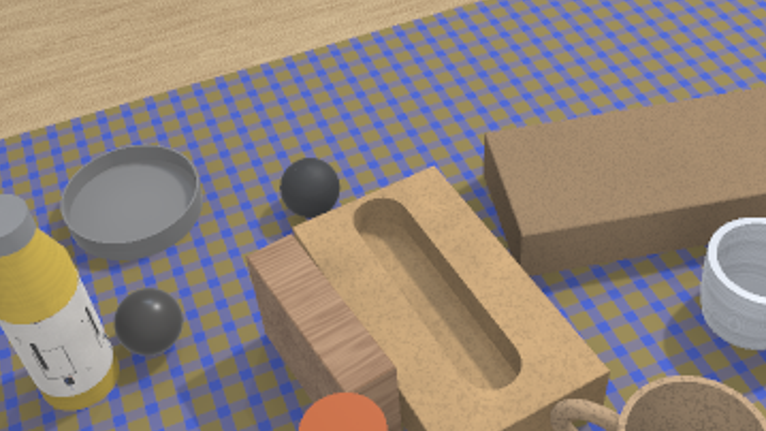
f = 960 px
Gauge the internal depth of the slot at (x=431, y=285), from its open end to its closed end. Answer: approximately 0.9 in
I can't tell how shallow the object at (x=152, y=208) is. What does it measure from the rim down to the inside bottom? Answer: approximately 0.5 in
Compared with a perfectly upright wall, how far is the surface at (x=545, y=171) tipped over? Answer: approximately 90 deg
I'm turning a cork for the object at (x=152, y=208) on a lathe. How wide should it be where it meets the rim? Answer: approximately 3.5 in
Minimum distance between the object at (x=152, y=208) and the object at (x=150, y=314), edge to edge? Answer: approximately 1.9 in
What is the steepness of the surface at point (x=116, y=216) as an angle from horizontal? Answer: approximately 0 deg
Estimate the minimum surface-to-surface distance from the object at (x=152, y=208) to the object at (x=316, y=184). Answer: approximately 2.2 in
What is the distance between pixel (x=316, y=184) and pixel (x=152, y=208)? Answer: approximately 4.8 in
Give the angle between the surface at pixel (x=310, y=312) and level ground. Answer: approximately 0 deg
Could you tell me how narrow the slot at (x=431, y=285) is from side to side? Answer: approximately 1.4 in
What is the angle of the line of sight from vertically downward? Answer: approximately 42 deg
